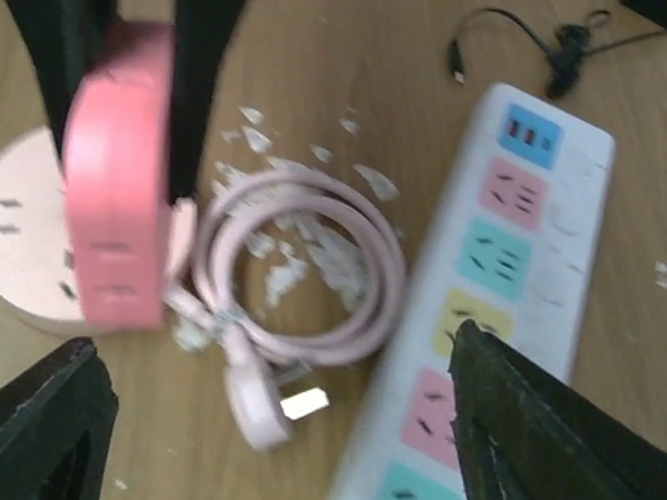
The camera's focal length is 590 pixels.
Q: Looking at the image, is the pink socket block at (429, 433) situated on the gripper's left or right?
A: Right
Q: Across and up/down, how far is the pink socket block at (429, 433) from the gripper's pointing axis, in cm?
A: Right: 6.3 centimeters / down: 13.8 centimeters
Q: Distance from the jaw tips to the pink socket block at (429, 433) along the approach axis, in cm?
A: ~10.0 centimeters
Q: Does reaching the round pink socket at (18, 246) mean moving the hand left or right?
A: Left
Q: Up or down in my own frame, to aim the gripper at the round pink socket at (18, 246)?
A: Down
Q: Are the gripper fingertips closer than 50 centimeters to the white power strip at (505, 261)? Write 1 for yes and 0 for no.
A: 1
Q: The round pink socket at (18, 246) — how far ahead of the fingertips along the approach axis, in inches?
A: ~5.7 inches
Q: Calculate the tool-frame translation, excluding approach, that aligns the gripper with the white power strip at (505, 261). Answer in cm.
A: Right: 11.2 centimeters / down: 9.9 centimeters
